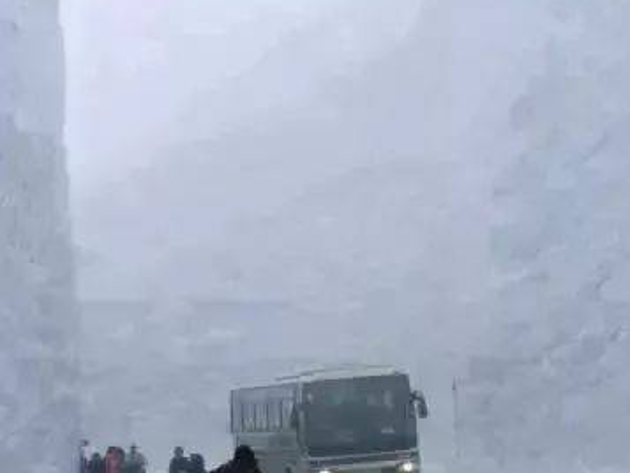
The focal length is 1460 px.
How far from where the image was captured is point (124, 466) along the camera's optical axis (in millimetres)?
35466

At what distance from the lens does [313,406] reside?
1162 inches

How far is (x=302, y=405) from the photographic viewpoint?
97.1 ft

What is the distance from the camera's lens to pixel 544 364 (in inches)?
1636

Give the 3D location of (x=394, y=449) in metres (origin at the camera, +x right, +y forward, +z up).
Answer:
(1.60, 29.36, -4.29)

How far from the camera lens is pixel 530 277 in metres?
44.2

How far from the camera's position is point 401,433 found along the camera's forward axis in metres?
29.5

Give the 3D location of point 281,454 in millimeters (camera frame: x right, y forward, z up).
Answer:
(-721, 31293, -4673)

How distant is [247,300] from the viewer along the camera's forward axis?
74415 mm

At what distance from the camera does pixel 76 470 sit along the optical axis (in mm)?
31129

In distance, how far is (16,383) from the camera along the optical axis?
25.1 meters
